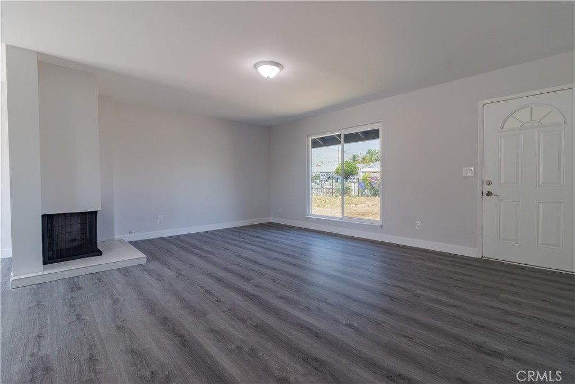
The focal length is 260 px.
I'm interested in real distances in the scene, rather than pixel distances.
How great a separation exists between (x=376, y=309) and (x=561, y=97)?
11.0ft

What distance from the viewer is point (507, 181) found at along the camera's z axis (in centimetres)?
350

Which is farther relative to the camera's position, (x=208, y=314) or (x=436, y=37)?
(x=436, y=37)

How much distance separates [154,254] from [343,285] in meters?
2.91

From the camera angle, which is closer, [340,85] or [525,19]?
[525,19]

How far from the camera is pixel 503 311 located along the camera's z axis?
2201 millimetres

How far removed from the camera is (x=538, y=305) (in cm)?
231

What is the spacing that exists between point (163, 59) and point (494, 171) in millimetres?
4521

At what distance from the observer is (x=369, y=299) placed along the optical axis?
2.45 m

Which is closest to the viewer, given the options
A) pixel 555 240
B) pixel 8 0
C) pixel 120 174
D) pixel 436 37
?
pixel 8 0

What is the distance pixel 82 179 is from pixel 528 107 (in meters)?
5.81

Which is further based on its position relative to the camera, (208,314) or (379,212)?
(379,212)

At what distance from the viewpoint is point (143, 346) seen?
177 centimetres

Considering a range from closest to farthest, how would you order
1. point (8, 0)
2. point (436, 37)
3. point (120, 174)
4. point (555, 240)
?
point (8, 0) < point (436, 37) < point (555, 240) < point (120, 174)

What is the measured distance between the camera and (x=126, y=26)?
97.2 inches

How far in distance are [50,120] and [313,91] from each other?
3564mm

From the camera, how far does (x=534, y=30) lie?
8.42 ft

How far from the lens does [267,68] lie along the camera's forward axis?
3236mm

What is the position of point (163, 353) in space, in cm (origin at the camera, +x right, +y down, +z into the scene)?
(-80, 104, 170)

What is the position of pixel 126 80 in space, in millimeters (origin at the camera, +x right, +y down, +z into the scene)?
(-2318, -1596, 3775)

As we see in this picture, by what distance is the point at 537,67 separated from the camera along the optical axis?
3.22 meters

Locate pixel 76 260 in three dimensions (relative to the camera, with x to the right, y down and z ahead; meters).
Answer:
(-2.75, 0.88, 3.42)

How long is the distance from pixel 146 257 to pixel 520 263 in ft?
16.7
